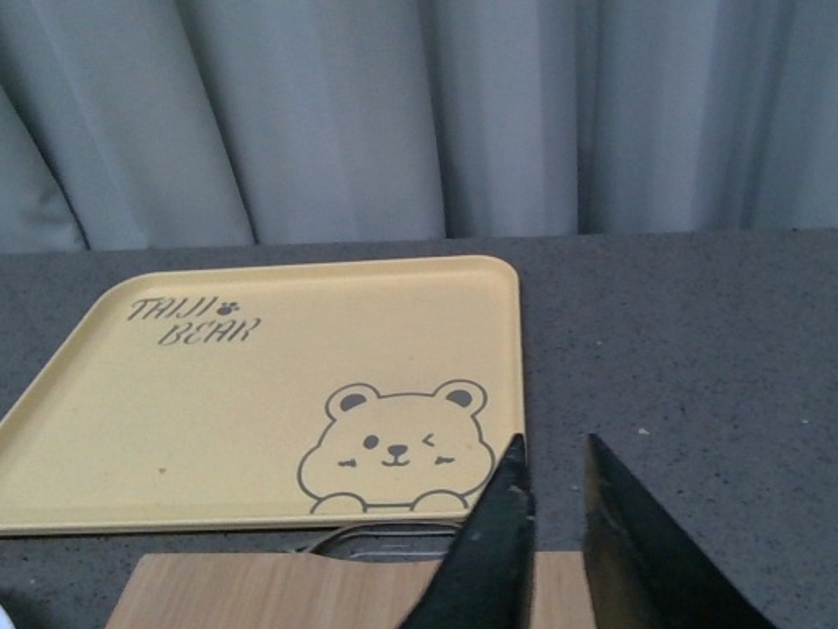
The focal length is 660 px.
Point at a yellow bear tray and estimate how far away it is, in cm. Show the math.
Pixel: (318, 394)
Opposite edges: (11, 411), (520, 384)
Size in the image = sqrt((520 - 11)^2 + (411 - 384)^2) = 510 px
Actual size ≈ 31.1 cm
Depth = focal length * actual size / size in the image = 660 * 31.1 / 510 = 40.2 cm
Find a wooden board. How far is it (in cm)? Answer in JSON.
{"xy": [201, 621], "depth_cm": 27.2}
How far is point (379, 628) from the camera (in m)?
0.26
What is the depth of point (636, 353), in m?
0.41
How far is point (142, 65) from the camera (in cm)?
44.1
